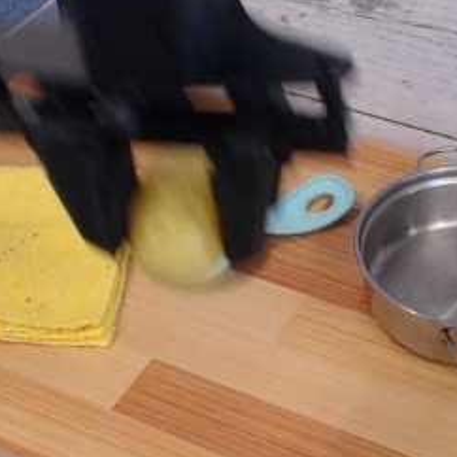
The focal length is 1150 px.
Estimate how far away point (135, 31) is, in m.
0.28
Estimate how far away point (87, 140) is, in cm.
30.9
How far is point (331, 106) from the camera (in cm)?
29.6
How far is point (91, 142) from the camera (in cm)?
31.2
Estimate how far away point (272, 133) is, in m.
0.30
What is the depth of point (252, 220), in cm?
31.8
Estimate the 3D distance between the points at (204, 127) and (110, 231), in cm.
4.7
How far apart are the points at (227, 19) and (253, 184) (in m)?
0.04
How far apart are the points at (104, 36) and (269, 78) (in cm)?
4.2
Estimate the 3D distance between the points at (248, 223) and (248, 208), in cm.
0.6
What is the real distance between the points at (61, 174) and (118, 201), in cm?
2.6
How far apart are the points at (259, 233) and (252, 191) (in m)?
0.02
